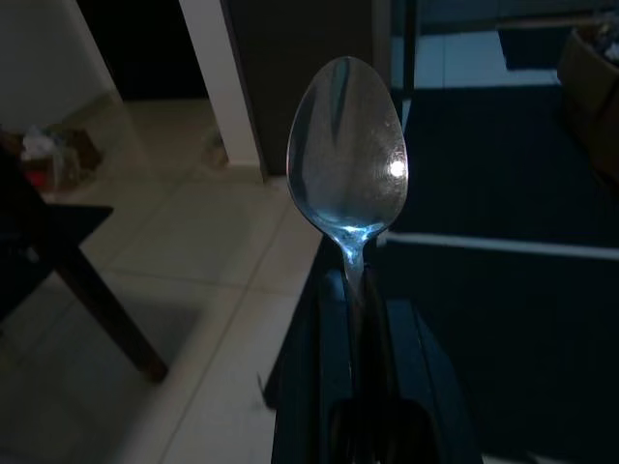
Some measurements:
distance camera the spot at (331, 216)
A. 2.5 centimeters B. 11.9 centimeters C. 5.5 centimeters
=> B.
From this vantage point, how far off is the spot at (403, 164)?
A. 27.9 centimeters B. 13.2 centimeters
=> B.
Give me the depth of the spot at (62, 414).
A. 36.6 centimeters B. 90.6 centimeters C. 142.5 centimeters D. 57.5 centimeters
=> B.
Compute the depth of the spot at (347, 259) in camera coordinates.
A. 7.4 centimeters B. 15.1 centimeters C. 10.6 centimeters
=> C.
